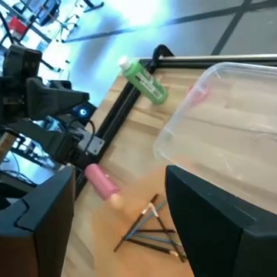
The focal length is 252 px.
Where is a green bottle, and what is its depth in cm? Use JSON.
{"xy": [145, 81], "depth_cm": 63.6}
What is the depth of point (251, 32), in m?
1.662
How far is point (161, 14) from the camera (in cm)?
266.8
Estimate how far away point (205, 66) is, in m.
0.624
